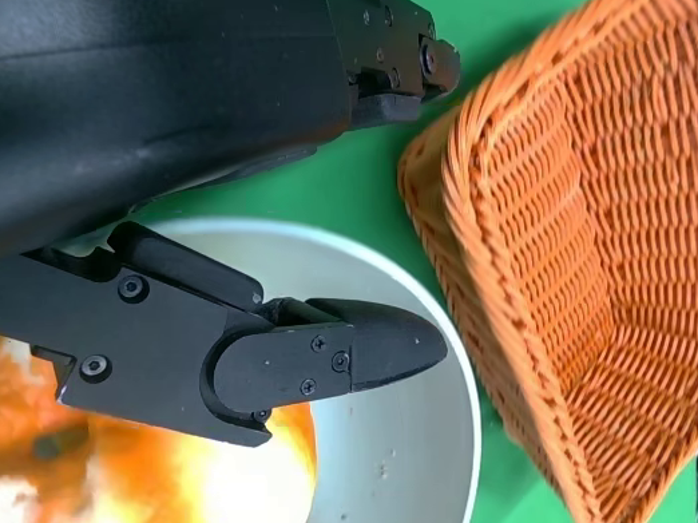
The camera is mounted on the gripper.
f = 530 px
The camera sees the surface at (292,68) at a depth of 9.2 centimetres.
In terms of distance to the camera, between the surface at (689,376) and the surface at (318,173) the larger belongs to the surface at (689,376).
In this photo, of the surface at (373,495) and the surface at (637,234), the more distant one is the surface at (637,234).
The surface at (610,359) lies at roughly 38.3 centimetres from the camera.
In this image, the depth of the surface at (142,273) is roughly 10.1 centimetres.
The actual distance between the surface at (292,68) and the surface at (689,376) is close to 38.1 centimetres.
